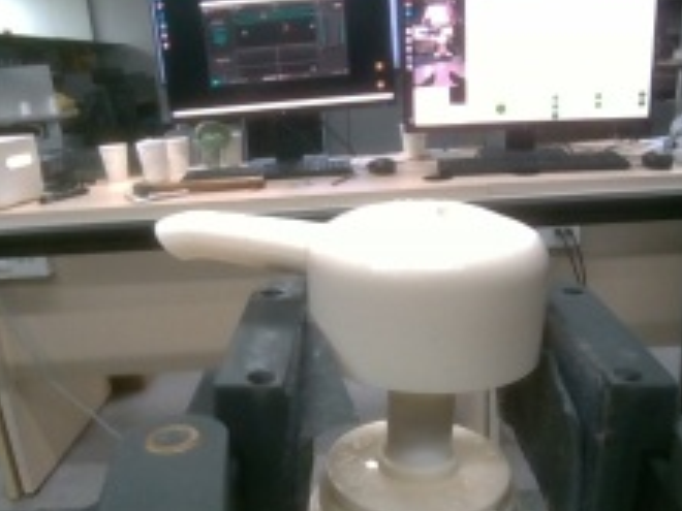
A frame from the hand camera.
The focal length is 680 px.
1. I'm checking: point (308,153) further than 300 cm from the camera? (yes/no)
no
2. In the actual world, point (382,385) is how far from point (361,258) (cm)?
1.6 cm
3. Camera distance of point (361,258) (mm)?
81 mm
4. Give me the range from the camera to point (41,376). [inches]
63.7 in
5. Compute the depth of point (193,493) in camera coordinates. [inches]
2.4 in
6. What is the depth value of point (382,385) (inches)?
3.2 in
